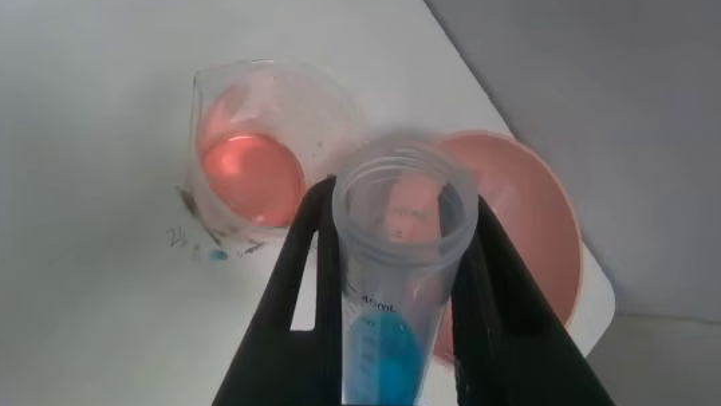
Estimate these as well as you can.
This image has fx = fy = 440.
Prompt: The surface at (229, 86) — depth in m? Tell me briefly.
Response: The range from the camera to the surface at (229, 86) is 0.293 m.

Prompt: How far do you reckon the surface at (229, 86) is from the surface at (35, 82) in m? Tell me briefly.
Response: The surface at (229, 86) and the surface at (35, 82) sit about 0.110 m from each other.

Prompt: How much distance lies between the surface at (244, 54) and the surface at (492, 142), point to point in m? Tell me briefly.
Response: The straight-line distance between the surface at (244, 54) and the surface at (492, 142) is 0.178 m.

